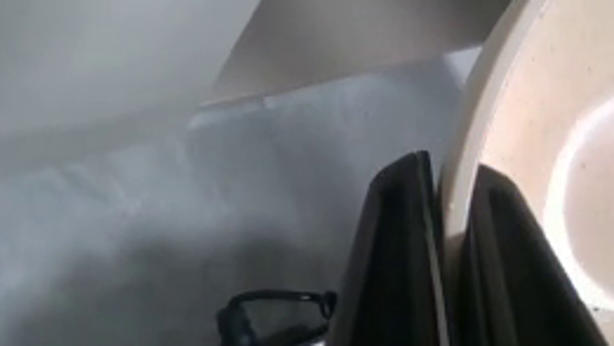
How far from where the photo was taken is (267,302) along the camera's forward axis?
611mm

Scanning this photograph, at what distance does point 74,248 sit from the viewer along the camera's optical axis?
2.473ft

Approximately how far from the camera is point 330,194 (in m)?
0.871

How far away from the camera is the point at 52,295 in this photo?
2.423 ft

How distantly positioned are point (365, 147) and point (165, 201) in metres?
0.245

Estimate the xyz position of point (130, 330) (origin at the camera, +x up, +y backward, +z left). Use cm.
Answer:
(-15.4, -75.9, 17.0)

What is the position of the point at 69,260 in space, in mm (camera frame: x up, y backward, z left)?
(-84, -750, 223)

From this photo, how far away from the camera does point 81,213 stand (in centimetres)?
76.1

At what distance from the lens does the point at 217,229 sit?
0.812 metres

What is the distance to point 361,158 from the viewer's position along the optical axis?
89.7 cm

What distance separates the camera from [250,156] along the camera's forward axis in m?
0.843

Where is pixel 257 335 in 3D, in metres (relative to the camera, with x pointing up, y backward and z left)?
(-0.127, -0.598, 0.037)

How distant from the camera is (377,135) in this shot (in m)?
0.911
